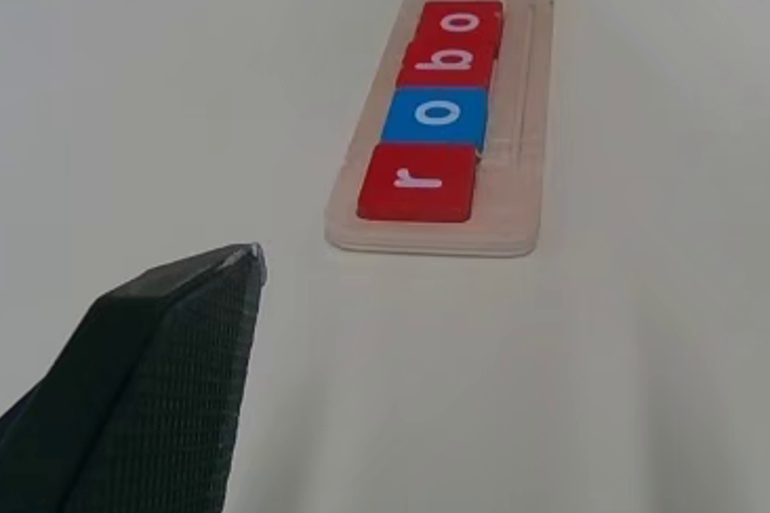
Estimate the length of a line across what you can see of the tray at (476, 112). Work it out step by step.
Real span ≈ 6.5 cm
Edge pixels: (365, 106), (545, 116)
Span in the image = √((545 − 365)² + (116 − 106)²) = 180 px
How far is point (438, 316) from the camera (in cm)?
21.9
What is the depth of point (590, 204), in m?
0.251
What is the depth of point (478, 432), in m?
0.191
